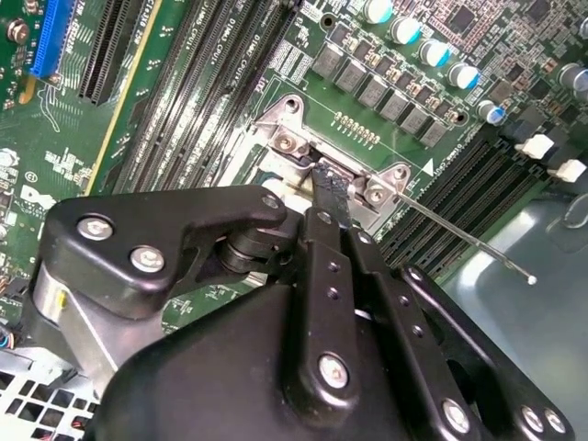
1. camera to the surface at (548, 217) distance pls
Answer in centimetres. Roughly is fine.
approx. 16 centimetres
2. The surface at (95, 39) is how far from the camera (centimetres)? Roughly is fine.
approx. 12 centimetres
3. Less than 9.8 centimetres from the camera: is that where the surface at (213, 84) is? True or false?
false
